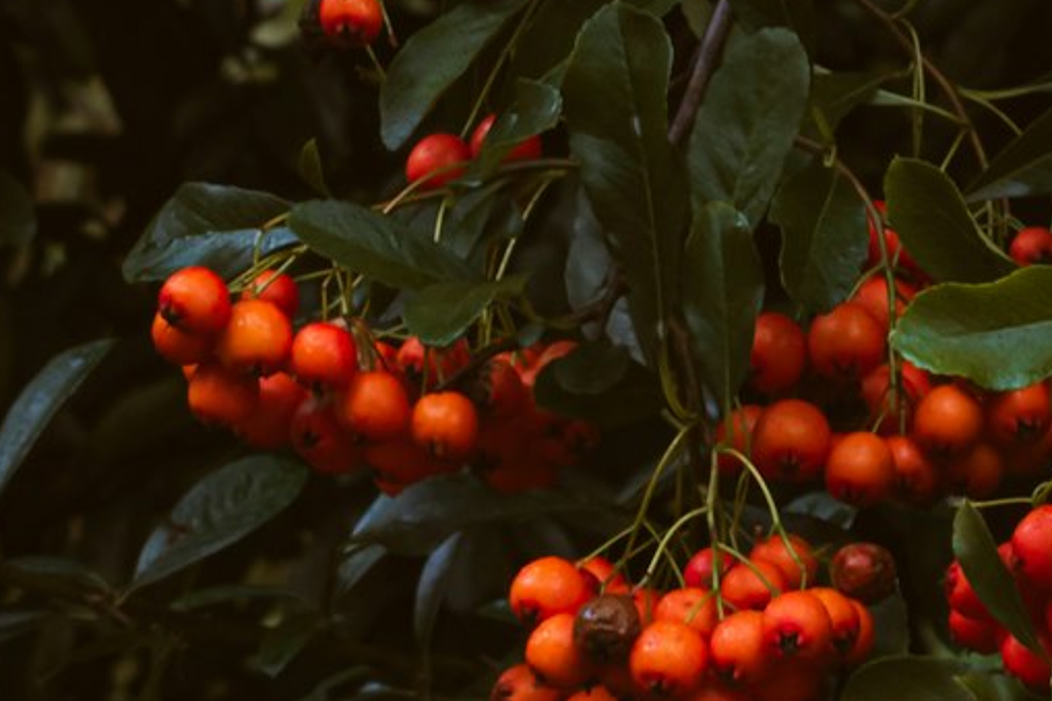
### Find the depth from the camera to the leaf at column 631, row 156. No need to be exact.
37 centimeters.

